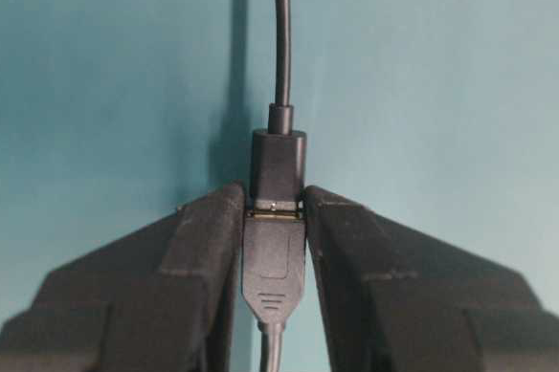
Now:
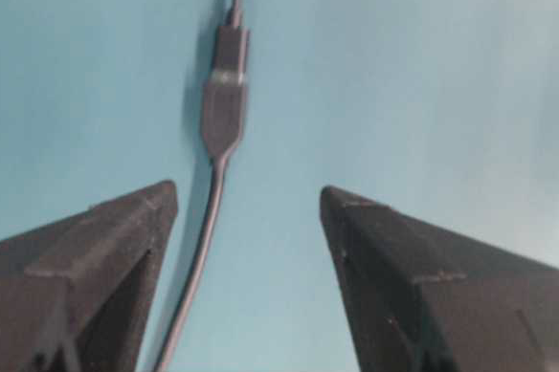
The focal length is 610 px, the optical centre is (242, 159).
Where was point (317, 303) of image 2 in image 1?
out of view
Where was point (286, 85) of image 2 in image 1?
[420, 193]
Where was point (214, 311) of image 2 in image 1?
out of view
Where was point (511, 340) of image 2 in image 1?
on the gripper
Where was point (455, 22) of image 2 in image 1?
out of view
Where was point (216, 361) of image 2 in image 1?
out of view
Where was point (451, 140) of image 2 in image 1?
out of view
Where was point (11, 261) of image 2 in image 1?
on the gripper
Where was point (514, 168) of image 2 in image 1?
out of view
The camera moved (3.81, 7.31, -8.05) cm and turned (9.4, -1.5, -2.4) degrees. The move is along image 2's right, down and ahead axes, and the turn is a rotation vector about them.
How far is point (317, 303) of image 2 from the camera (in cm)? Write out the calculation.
In image 1: out of view, so can't triangulate
Depth ≈ 28.0 cm
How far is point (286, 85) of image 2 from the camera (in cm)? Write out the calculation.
In image 1: (420, 193)
Lens distortion: small
Corrected for the turn = (420, 193) rotated by (-9.4, 1.5, 2.4) degrees = (438, 304)
Parallax in y = 304 - 85 = 219 px
Pixels from centre = 304 - 159 = 145 px
Depth = (focal length × move down - pixels from centre × move ahead) / parallax = (610 × 7.31 - 145 × (-8.05)) / 219 = (4459.1 - (-1167.25)) / 219 = 5626.35 / 219 = 25.7 cm
